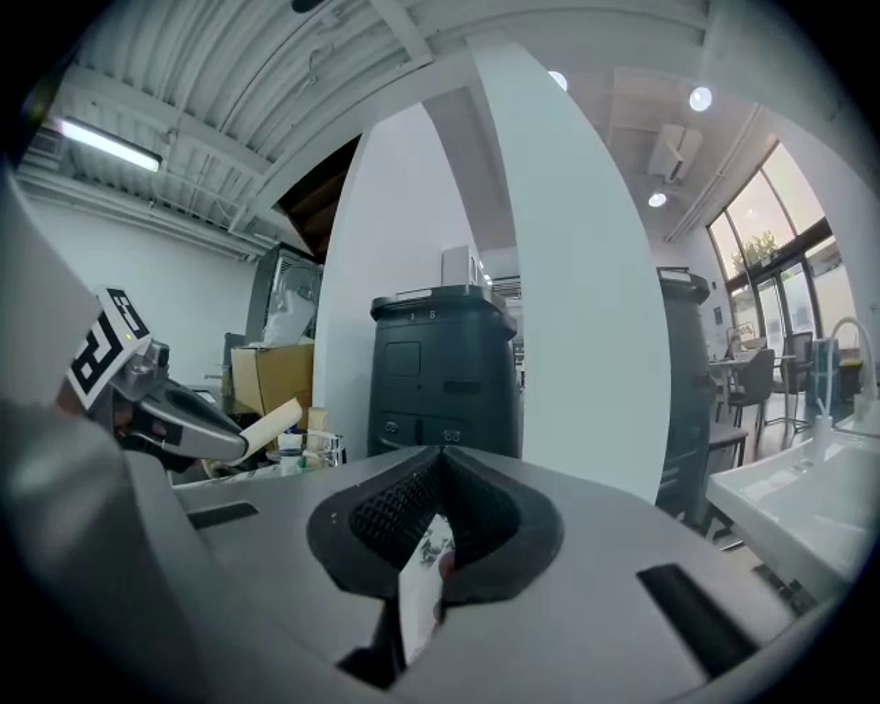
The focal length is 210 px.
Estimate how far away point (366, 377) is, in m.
1.019
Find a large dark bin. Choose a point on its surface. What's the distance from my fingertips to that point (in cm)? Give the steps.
Where the fingertips would meet: at (428, 444), depth ~ 10.7 cm
Large dark bin: at (444, 385), depth ~ 67.2 cm
Forward = object depth - fingertip depth = 67.2 - 10.7 = 56.5 cm
Right of the fingertips ~ 1.8 cm
Down from the fingertips ~ 7.4 cm
Total distance = sqrt(forward**2 + right**2 + down**2) = sqrt(56.5**2 + 1.8**2 + 7.4**2) = 57.0 cm
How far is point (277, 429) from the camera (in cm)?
17.2
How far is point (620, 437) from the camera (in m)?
0.214
